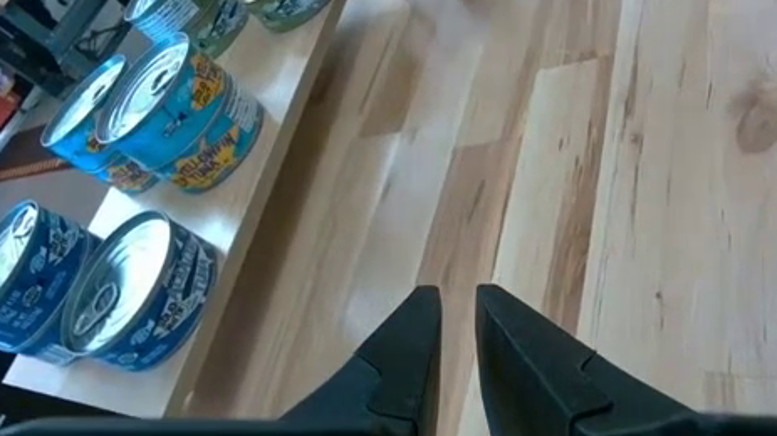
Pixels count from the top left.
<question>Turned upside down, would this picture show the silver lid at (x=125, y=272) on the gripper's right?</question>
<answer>Yes.</answer>
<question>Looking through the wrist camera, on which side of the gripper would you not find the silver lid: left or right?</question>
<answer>Right.</answer>
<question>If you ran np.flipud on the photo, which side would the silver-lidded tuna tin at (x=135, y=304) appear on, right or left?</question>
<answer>Left.</answer>
